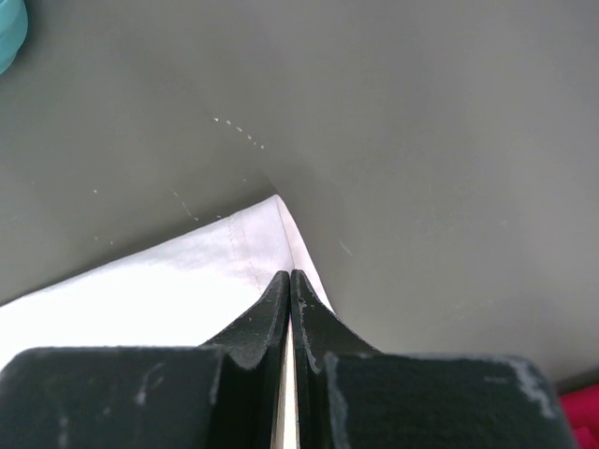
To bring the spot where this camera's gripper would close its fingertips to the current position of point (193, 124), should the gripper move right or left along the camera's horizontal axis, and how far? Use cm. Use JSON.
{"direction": "left", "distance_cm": 4.9}

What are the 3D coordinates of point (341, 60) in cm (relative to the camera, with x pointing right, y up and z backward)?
(1.9, 7.8, -16.9)

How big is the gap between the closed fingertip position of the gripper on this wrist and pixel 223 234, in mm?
53

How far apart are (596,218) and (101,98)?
0.825 ft

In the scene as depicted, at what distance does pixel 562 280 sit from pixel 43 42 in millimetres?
284

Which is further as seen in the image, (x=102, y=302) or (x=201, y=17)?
(x=102, y=302)

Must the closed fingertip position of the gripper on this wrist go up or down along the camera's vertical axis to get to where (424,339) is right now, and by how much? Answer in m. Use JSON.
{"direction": "down", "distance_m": 0.041}

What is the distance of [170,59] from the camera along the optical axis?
0.570 ft

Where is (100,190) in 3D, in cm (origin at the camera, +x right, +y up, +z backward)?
(-10.4, 2.0, -19.1)

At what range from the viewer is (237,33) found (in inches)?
6.66

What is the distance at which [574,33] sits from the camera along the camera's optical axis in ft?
0.529

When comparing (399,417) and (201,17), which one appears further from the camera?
(201,17)

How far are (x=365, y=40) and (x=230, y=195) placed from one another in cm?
9.7

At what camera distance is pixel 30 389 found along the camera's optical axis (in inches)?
1.22

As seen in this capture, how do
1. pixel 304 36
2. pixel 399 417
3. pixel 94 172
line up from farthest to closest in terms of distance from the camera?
pixel 94 172 → pixel 304 36 → pixel 399 417

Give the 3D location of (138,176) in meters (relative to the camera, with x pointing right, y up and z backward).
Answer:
(-0.082, 0.026, -0.188)

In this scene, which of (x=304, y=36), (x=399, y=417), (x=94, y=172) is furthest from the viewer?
(x=94, y=172)

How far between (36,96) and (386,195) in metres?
0.181

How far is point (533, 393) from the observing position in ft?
0.103

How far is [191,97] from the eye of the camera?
0.177m

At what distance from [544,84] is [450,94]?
4.2 cm

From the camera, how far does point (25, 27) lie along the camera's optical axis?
16.7cm

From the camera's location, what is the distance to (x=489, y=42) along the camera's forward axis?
6.45 inches

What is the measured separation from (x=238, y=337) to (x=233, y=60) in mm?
139

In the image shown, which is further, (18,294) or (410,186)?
(18,294)

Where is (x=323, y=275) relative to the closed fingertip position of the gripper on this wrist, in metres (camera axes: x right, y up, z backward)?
(0.016, -0.005, -0.045)

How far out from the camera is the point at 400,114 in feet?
0.569
